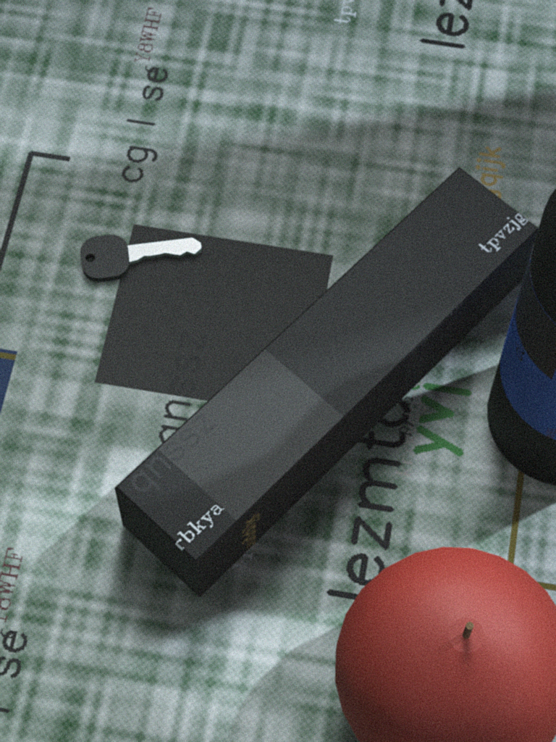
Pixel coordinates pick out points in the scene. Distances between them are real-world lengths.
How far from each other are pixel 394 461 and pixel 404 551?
3.6 cm

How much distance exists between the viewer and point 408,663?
20.79 inches

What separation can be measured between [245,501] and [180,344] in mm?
96

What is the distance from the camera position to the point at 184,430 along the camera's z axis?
0.597 meters

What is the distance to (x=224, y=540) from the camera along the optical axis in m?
0.584

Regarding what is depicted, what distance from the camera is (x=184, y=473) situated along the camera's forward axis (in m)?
0.590

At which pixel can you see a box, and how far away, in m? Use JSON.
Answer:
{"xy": [325, 381], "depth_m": 0.606}

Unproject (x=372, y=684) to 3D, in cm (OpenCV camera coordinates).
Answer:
(3.1, 10.2, 53.4)

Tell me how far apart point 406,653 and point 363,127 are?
26.2 centimetres

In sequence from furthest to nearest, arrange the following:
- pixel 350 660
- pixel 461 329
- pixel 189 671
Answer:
pixel 461 329
pixel 189 671
pixel 350 660

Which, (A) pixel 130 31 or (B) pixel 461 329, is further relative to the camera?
(A) pixel 130 31

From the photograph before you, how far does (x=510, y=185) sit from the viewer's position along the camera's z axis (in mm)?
691

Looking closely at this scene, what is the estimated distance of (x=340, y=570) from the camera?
61.6 cm

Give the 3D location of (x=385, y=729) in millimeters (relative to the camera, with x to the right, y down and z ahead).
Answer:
(35, 117, 534)

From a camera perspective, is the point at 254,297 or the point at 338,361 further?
the point at 254,297

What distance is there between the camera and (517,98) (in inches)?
27.97

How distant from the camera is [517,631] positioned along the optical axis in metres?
0.531

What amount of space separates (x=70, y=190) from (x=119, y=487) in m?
0.158
